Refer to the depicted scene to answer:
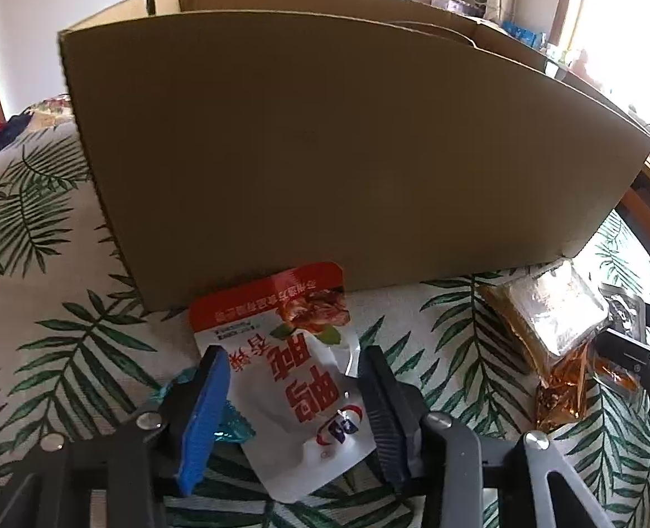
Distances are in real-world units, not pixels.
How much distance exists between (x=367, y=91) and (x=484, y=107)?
42 mm

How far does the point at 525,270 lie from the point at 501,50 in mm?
216

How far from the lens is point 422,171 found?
0.111m

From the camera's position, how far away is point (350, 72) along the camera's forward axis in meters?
0.077

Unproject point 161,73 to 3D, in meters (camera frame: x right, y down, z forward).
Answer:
(-0.037, -0.045, 0.064)

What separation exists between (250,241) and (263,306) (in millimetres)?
26

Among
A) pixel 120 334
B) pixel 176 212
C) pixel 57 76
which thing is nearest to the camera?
pixel 176 212

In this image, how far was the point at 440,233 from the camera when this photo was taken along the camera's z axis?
144mm

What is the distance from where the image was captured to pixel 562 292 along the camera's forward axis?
165 mm

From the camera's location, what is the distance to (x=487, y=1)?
133.2 centimetres

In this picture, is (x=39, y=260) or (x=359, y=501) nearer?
(x=359, y=501)

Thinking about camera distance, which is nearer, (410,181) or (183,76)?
(183,76)

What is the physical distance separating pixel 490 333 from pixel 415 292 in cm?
4.7

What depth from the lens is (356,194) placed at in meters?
0.113

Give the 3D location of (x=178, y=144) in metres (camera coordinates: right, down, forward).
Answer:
(-0.038, -0.032, 0.081)

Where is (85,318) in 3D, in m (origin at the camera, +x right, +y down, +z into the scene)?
(-0.110, 0.025, 0.128)

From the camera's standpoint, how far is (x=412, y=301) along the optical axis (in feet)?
0.553

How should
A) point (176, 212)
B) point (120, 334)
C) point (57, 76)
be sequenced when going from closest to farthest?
point (176, 212) < point (120, 334) < point (57, 76)

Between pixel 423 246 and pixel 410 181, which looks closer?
pixel 410 181

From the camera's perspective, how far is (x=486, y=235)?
155mm

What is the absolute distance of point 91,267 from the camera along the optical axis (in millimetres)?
147

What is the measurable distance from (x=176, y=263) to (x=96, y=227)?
92mm

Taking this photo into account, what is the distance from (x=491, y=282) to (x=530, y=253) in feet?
0.113
